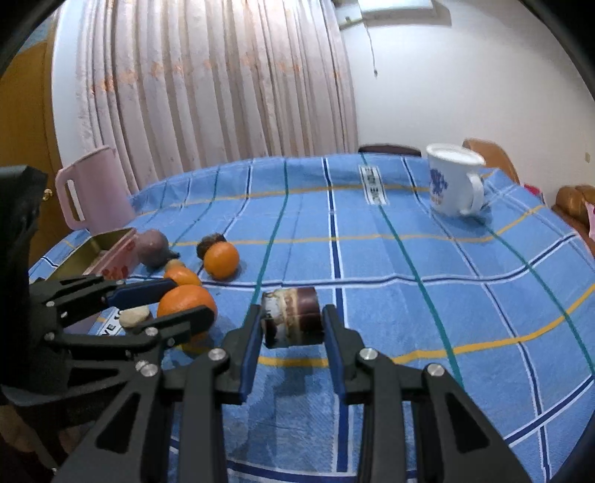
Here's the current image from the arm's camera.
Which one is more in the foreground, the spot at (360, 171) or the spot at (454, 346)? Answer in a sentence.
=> The nearer one is the spot at (454, 346).
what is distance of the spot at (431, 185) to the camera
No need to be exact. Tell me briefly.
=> Maybe 30 centimetres.
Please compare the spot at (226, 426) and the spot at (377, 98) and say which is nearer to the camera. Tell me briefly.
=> The spot at (226, 426), it seems.
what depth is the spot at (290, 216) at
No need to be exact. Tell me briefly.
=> Approximately 34 centimetres.
